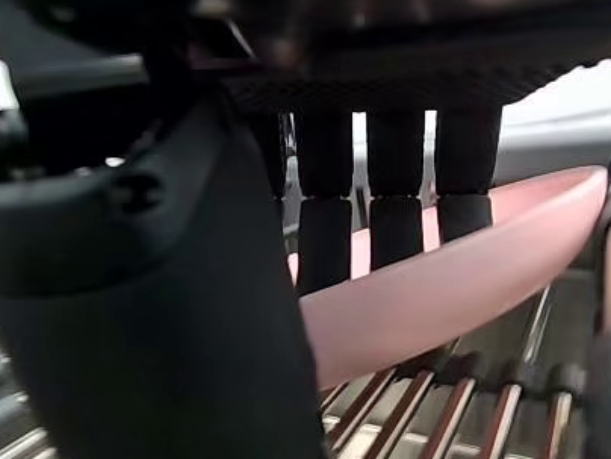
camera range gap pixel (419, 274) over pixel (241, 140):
2.2 cm
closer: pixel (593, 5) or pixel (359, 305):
pixel (593, 5)
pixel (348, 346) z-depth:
7.9 cm
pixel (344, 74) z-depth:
6.2 cm
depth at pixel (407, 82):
6.8 cm
